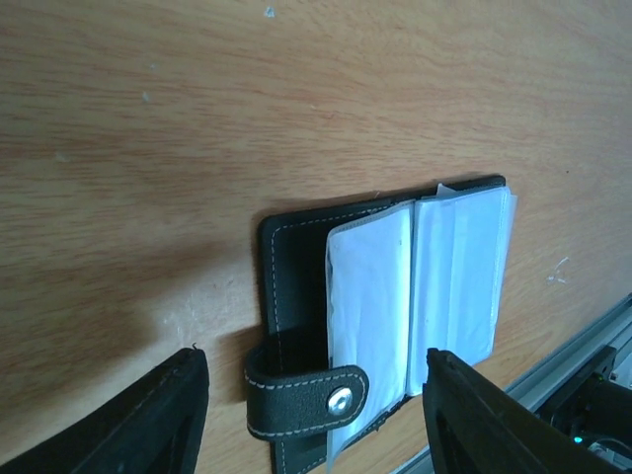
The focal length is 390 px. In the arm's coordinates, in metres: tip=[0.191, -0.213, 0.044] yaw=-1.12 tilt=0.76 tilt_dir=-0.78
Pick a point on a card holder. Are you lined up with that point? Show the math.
Card holder: pixel (292, 384)
Going straight down, the gripper lands at: (239, 321)
Gap right in the image ≈ 0.005 m
Gap up in the image ≈ -0.015 m
Image right, in the arm's axes = (cos(yaw), sin(yaw)) = (cos(-1.12), sin(-1.12)) = (0.436, -0.900)
Image up, in the arm's axes = (-sin(yaw), cos(yaw)) = (0.900, 0.436)
Move = gap right · image right + gap up · image up = 0.005 · (0.436, -0.900) + (-0.015) · (0.900, 0.436) = (-0.011, -0.011) m
Goal = tip + move = (0.191, -0.213) + (-0.011, -0.011) = (0.180, -0.224) m
Distance to move = √((-0.011)² + (-0.011)²) = 0.016 m
Lined up (within 0.02 m)? 0.016 < 0.02, so yes
